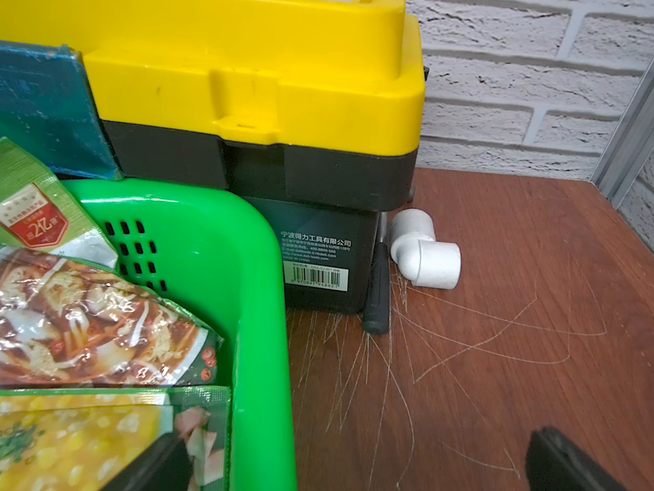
Were the condiment packets seen at 34,316 and the white pipe elbow seen at 422,249 swapped, would the camera then see the white pipe elbow seen at 422,249 to the right or left of the condiment packets seen at 34,316?
left
Sweeping your eyes across this photo in one direction, from which side, right or left, should you start so that the slim black rod seen at 379,289 is seen before the condiment packets seen at 34,316?
right
